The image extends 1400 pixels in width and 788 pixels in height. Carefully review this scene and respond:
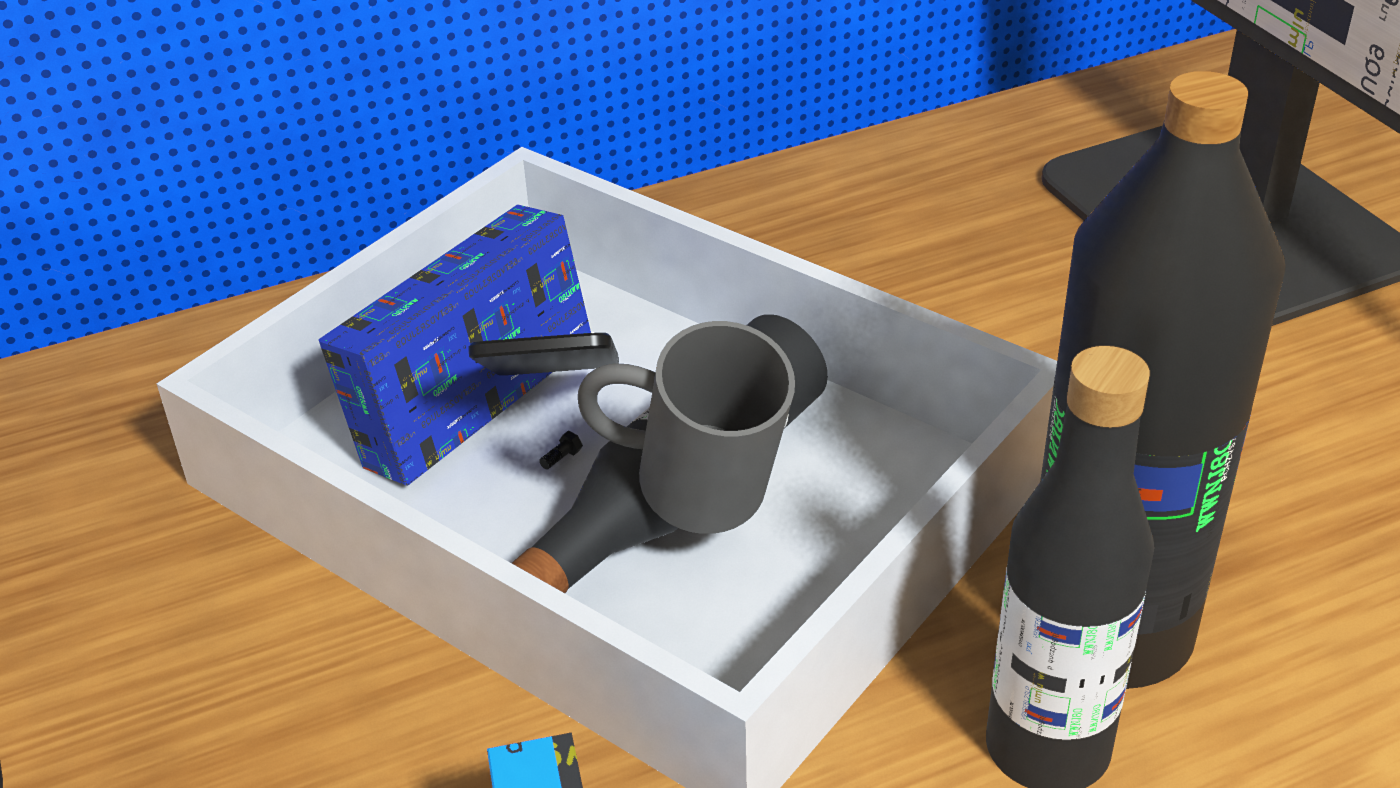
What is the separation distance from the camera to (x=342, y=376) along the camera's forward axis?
0.92m

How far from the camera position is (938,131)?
1235mm

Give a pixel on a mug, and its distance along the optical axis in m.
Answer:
(712,395), 0.862 m

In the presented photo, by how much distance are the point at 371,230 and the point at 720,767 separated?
62.0cm

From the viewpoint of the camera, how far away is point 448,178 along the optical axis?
4.069 ft

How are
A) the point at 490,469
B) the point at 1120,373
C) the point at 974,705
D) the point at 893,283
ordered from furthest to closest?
the point at 893,283 > the point at 490,469 > the point at 974,705 > the point at 1120,373

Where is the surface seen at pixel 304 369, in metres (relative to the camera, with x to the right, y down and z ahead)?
(-0.235, -0.015, 0.986)

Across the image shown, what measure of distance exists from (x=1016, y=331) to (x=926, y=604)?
25.6cm

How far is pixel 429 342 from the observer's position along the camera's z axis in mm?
926

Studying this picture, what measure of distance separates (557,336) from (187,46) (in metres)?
0.43

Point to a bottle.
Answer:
(1196, 332)

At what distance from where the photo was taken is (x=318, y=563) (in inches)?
35.70

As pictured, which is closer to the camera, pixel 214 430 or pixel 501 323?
pixel 214 430

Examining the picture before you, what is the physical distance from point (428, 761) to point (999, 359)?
0.37 metres

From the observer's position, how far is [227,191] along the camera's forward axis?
1.17 metres

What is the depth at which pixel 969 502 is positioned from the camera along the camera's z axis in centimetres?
85.0

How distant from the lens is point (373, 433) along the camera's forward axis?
92.9 cm

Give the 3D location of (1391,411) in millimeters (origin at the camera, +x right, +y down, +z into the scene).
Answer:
(407, 10, 978)

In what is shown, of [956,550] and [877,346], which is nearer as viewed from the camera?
[956,550]
